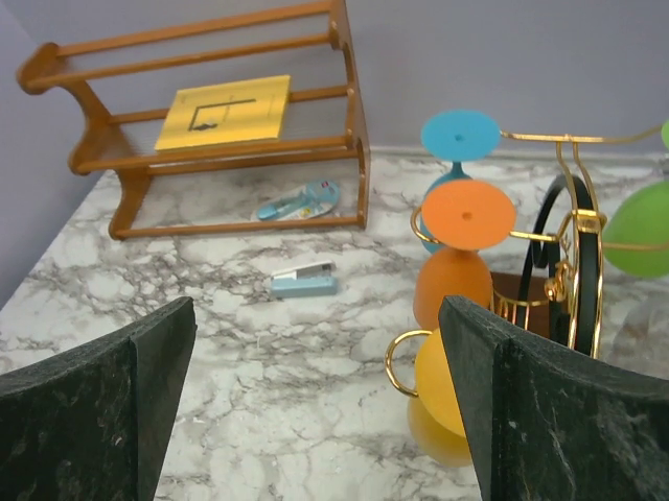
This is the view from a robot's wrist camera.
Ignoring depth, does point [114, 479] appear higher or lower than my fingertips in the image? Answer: lower
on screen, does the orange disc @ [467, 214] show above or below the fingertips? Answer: above
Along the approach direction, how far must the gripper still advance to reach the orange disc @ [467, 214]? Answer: around 16 centimetres
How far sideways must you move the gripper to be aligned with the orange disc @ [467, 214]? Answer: 12 centimetres right
